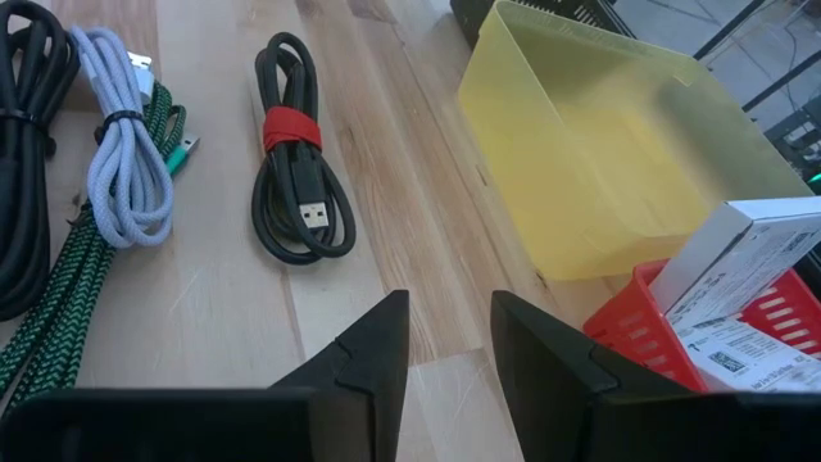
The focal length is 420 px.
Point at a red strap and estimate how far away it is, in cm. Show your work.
Pixel: (289, 126)
Endpoints: (263, 129), (318, 127)
Size in pixels = √((318 − 263)² + (129 − 127)²) = 55 px
Real size ≈ 2.7 cm
Distance = focal length × real size ÷ size in pixels = 420 × 2.7 ÷ 55 = 20.6 cm
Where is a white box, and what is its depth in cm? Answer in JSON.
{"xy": [757, 235], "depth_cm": 18.5}
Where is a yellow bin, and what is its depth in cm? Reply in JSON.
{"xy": [622, 143], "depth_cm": 38.6}
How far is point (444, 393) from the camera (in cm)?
18.9
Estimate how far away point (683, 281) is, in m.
0.197
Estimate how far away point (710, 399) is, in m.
0.039
